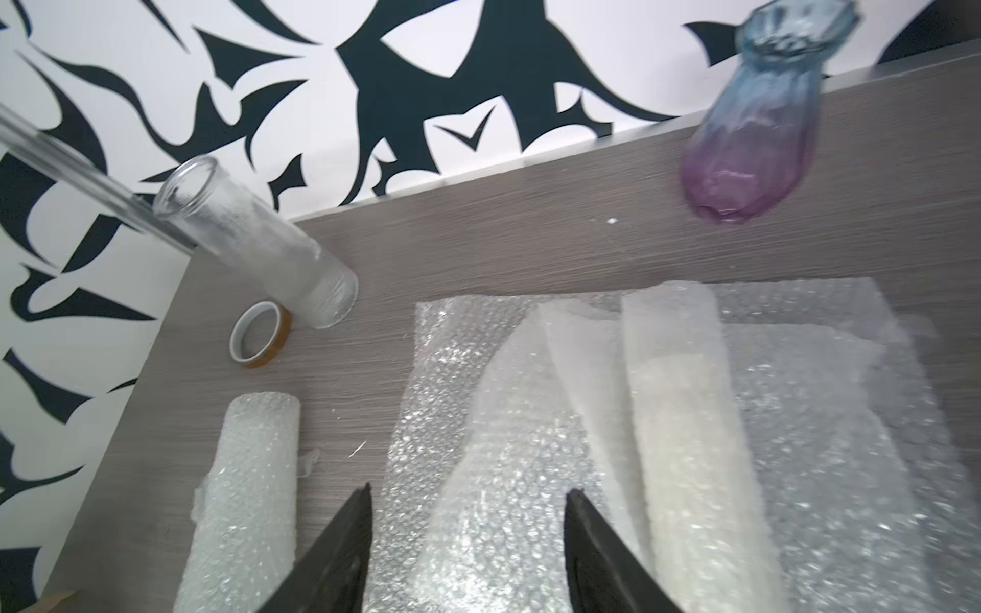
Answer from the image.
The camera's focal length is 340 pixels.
Left or right: where is the bubble wrap at (x=243, y=545) relative to the jaws?
left
remaining gripper advance to the bubble wrap at (x=243, y=545)?
109 millimeters
